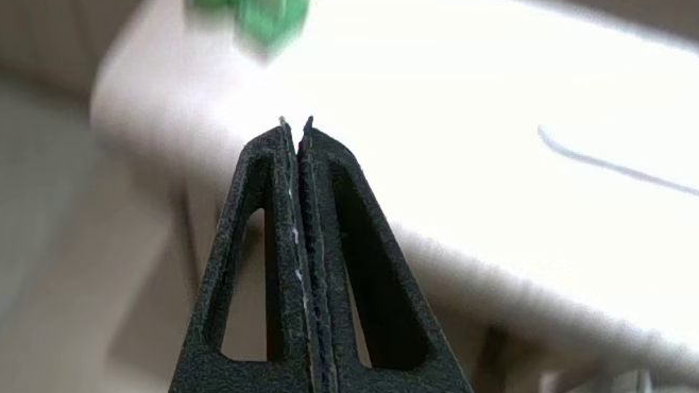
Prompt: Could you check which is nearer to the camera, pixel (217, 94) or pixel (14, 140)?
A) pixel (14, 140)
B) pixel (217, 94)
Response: B)

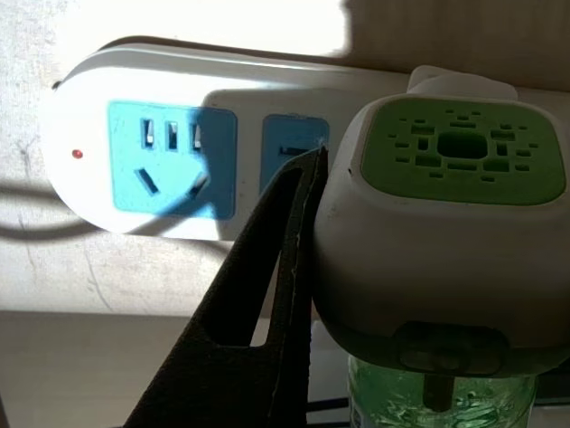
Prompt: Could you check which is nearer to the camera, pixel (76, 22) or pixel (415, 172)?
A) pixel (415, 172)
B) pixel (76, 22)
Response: A)

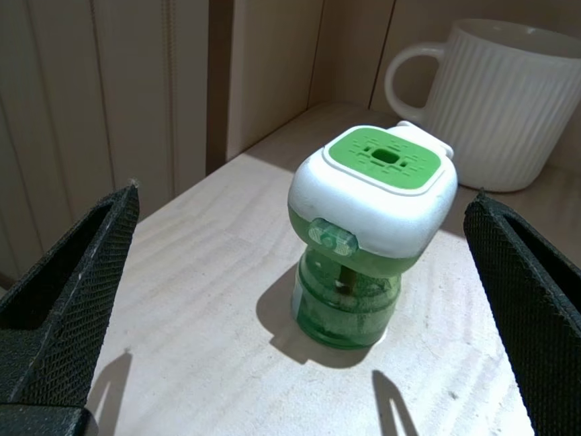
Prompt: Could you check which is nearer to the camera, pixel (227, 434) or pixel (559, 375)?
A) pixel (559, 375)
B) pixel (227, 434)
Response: A)

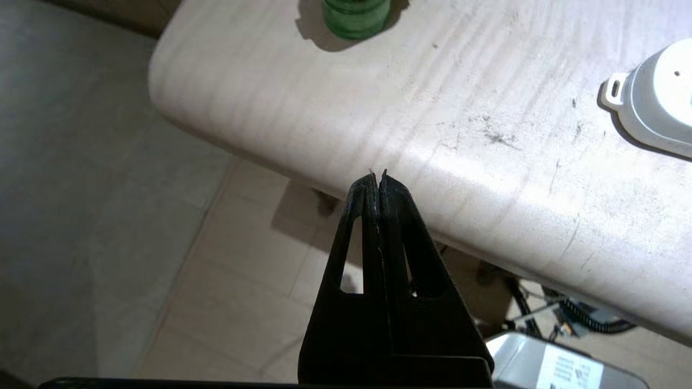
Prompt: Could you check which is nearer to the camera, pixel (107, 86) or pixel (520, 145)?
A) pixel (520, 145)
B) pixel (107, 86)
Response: A)

